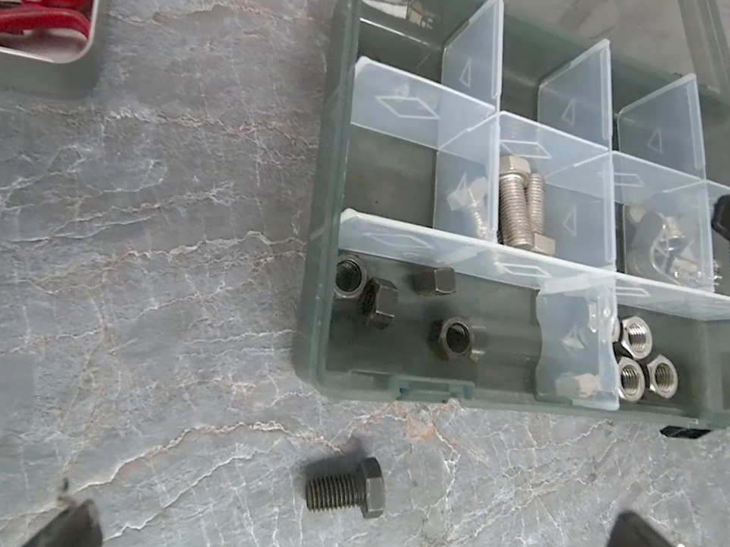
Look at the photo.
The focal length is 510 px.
Q1. What's the depth of the loose black bolt at pixel x=344, y=487 in this frame in inches?
A1. 9.0 inches.

Q2. From this vantage point, how far off is the spot at pixel x=419, y=305 in inches?
A2. 10.5 inches.

Q3. Which one is closer to the lens, the spot at pixel x=172, y=77 or the spot at pixel x=555, y=544, in this image?
A3. The spot at pixel x=172, y=77.

Q4. Please give distance of the spot at pixel x=133, y=118 from the spot at pixel x=172, y=77. [inches]
A4. 1.1 inches.

Q5. Need depth of the spot at pixel x=467, y=293 from the camera. [inches]
A5. 11.1 inches.

Q6. Of the spot at pixel x=506, y=192 and the spot at pixel x=224, y=312, which one is farther from the camera?
A6. The spot at pixel x=506, y=192.

